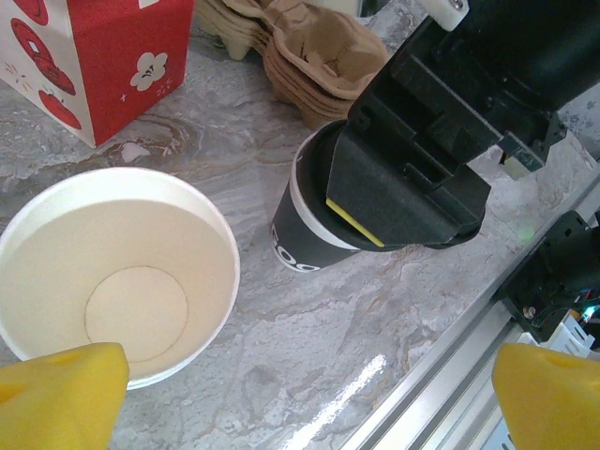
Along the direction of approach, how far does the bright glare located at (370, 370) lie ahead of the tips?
16.0 cm
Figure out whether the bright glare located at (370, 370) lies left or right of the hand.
right
